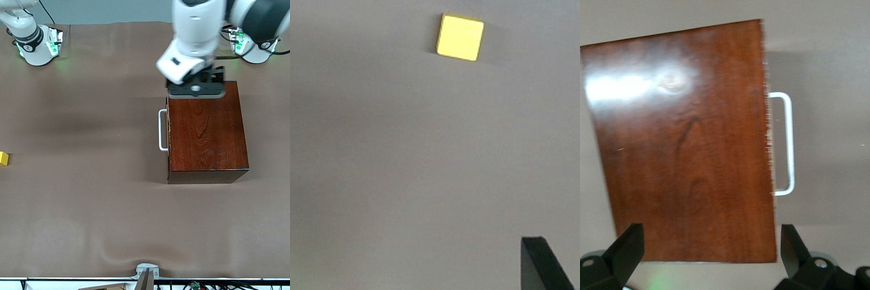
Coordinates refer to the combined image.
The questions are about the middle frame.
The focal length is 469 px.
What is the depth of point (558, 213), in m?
0.671
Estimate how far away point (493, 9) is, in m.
0.615
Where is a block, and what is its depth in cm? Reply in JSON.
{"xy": [459, 38], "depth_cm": 58.0}
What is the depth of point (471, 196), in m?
0.671
